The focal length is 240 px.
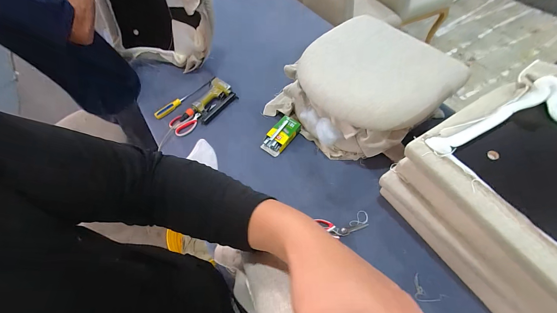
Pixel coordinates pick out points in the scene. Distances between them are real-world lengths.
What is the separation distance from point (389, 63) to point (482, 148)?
357 millimetres

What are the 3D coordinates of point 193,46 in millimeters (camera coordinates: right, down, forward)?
(-371, -477, 1027)

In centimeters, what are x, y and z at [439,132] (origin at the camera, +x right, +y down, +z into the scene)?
(36.1, -5.5, 53.0)

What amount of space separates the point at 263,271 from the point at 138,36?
1.229m

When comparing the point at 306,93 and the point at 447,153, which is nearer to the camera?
the point at 447,153

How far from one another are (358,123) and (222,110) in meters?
0.539

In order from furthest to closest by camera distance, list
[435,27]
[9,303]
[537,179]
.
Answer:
1. [435,27]
2. [537,179]
3. [9,303]

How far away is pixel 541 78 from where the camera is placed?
1.708ft

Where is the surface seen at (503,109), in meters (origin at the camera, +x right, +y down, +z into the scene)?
(0.506, -0.106, 0.530)

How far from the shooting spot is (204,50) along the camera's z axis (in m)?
1.008

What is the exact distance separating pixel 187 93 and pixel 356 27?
27.95 inches

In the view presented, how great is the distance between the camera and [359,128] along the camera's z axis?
69.1 cm

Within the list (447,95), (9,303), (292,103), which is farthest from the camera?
(292,103)

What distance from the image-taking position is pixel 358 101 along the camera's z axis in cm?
67.3

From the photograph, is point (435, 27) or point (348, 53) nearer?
point (348, 53)

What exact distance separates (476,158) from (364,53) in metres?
0.438

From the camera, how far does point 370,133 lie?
68.6cm

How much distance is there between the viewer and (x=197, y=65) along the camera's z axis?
109.2 cm

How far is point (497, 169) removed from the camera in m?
0.497

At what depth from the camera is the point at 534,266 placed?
40.4 centimetres

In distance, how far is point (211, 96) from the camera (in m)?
0.969

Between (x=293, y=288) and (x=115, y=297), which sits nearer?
(x=293, y=288)

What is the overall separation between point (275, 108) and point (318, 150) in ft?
0.808
